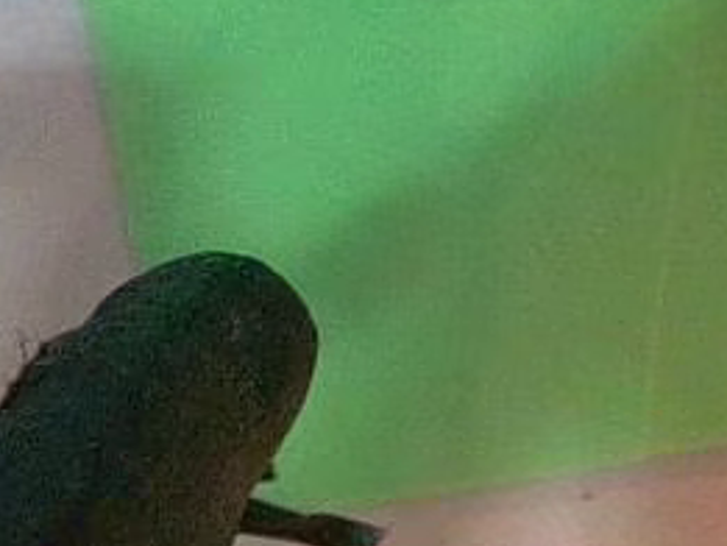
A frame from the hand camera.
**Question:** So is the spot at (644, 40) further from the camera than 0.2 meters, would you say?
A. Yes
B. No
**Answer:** A

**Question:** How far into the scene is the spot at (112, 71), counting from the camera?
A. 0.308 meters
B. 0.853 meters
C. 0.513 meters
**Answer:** A

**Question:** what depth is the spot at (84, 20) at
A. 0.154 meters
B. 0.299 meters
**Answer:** B

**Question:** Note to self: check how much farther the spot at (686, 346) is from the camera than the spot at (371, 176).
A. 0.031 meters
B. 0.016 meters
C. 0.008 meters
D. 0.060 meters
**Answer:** D

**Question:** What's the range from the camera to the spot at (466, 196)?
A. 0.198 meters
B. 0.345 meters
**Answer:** B

